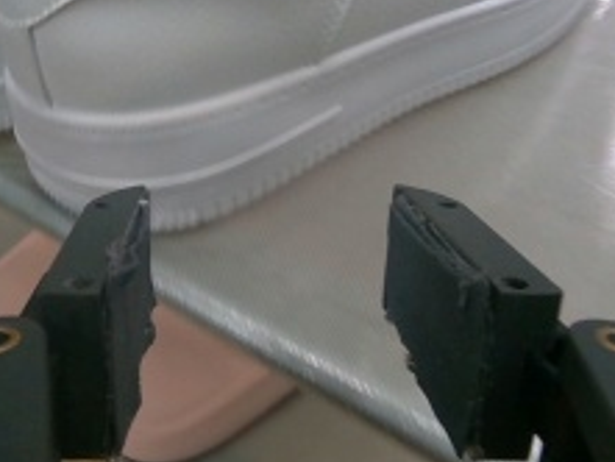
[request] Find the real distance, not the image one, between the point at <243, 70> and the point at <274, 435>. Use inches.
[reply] Around 8.8 in
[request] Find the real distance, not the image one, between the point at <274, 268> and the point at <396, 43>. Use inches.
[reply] Around 3.2 in
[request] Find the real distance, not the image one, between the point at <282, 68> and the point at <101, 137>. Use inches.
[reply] Around 2.0 in
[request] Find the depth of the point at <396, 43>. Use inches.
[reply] Around 7.4 in
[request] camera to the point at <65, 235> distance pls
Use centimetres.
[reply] Around 16.0 cm
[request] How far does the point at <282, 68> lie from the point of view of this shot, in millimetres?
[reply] Around 161 mm
